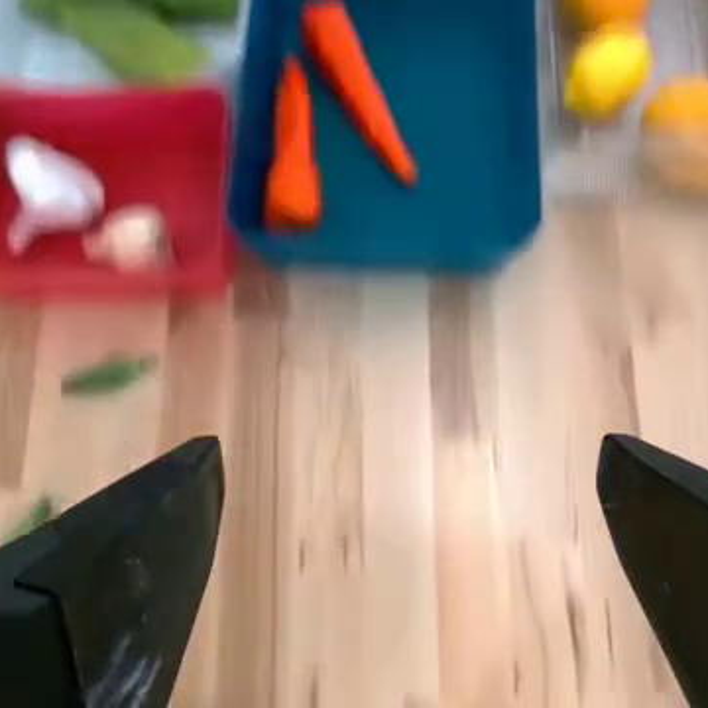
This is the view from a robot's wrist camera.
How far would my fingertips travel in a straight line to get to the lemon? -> Roughly 0.421 m
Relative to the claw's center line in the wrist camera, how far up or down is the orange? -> Up by 0.050 m
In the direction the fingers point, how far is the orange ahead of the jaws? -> Roughly 0.334 m
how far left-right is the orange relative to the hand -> Right by 0.206 m
